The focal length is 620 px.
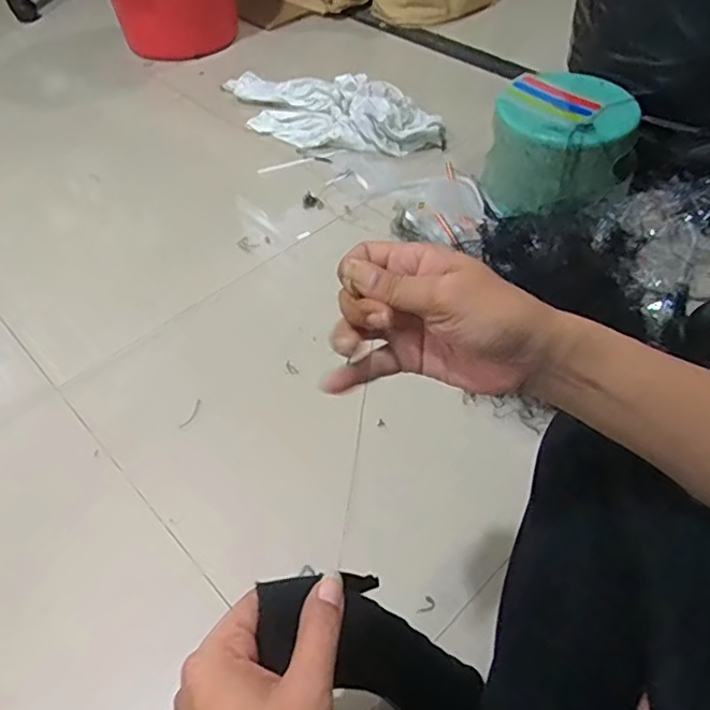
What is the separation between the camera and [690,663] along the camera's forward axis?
1.460 feet

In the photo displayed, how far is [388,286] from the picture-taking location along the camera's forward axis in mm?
379

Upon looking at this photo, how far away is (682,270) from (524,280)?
25.1 cm

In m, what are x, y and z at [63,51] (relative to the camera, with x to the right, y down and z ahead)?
(-0.937, -0.981, 1.991)

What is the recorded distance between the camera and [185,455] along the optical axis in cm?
81.1

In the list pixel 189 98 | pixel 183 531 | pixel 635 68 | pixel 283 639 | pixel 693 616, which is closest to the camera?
pixel 283 639

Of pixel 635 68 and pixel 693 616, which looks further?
pixel 635 68

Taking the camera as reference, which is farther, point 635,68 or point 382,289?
point 635,68

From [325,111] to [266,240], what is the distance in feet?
1.307

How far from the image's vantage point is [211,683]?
0.306m

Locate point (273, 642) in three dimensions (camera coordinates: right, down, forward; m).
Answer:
(-0.044, 0.156, 0.338)

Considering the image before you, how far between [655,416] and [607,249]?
23.62 inches

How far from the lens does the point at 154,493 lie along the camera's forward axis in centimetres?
77.1

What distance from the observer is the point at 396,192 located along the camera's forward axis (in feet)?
3.718

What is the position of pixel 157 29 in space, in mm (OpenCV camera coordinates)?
(-469, -775, 1461)

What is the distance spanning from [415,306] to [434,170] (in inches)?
34.78

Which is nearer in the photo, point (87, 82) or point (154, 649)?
point (154, 649)

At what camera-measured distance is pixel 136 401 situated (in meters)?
0.862

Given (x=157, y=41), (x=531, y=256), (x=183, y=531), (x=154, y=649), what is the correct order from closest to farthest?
(x=154, y=649) < (x=183, y=531) < (x=531, y=256) < (x=157, y=41)

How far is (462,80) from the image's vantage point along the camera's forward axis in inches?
61.06

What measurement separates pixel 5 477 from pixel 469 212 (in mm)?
806

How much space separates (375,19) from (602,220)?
97.3 centimetres

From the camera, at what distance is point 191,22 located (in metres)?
1.479
